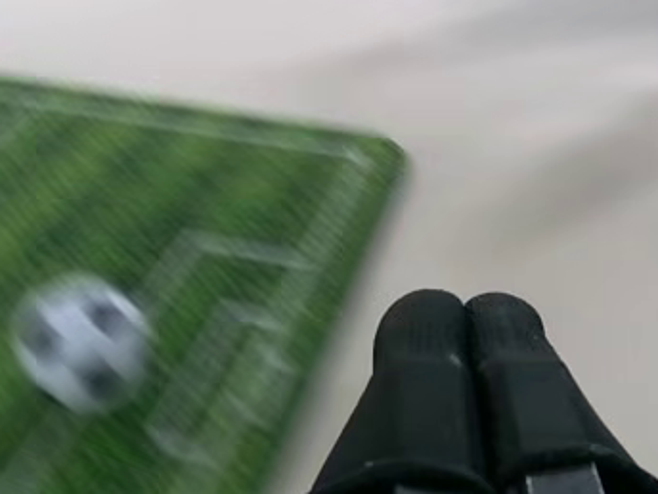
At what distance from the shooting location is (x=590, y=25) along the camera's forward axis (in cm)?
29.3

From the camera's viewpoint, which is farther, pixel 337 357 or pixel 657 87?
pixel 657 87

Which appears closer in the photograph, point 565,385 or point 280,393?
point 565,385

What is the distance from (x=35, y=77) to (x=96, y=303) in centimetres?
14.5

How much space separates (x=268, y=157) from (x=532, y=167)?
0.254ft

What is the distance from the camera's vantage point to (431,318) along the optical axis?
0.294 feet

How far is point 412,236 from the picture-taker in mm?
194

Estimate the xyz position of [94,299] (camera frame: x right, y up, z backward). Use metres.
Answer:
(-0.049, -0.011, -0.165)

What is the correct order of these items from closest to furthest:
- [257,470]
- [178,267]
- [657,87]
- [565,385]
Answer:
[565,385], [257,470], [178,267], [657,87]

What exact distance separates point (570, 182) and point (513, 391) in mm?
152

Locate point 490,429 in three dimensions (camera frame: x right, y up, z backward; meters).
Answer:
(0.015, -0.017, -0.069)

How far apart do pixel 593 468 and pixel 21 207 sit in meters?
0.186

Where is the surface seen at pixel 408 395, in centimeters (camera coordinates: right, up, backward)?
(0.8, -1.5, -7.3)

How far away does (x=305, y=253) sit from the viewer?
19.0cm

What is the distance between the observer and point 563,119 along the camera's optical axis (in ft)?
0.784

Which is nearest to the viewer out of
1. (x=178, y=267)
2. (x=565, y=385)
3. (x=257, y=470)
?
(x=565, y=385)

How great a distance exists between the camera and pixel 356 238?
0.637ft

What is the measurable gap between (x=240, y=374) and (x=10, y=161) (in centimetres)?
11.9

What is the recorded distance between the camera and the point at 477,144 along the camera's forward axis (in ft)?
0.751

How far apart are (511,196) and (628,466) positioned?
0.150 metres

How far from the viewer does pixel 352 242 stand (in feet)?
0.632

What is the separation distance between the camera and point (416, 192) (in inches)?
8.27

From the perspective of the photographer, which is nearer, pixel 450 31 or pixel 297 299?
pixel 297 299
